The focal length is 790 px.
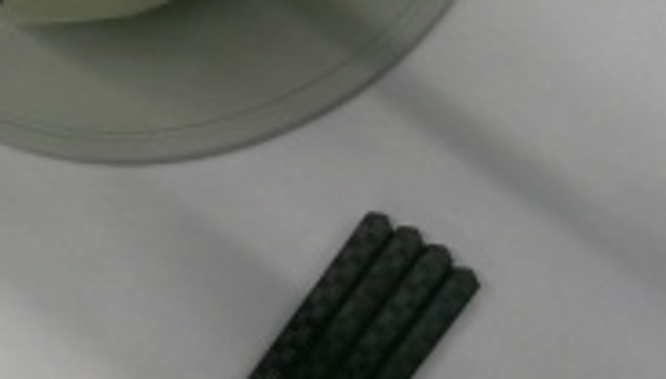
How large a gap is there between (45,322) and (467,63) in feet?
0.327

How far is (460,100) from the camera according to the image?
0.534ft

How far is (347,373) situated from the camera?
0.150 meters

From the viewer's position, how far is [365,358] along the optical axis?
0.493ft

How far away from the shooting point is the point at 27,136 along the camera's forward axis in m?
0.158

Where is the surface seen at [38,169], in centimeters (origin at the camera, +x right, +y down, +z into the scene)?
(-6.1, -0.4, 15.8)

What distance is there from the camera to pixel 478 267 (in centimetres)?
15.8

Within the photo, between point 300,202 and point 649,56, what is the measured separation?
0.250ft

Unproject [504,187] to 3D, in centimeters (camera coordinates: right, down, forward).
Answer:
(3.3, 0.0, 16.0)

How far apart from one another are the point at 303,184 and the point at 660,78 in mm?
75

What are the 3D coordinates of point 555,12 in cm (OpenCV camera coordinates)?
(4.5, -3.6, 16.6)

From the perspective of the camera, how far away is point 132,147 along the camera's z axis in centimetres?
15.8

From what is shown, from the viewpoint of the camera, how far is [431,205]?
159 millimetres

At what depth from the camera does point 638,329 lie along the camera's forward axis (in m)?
0.157

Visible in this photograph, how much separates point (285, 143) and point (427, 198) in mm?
30

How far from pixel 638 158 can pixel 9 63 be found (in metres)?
0.128

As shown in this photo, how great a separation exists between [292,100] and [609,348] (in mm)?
78

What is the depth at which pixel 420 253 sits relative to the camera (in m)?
0.155
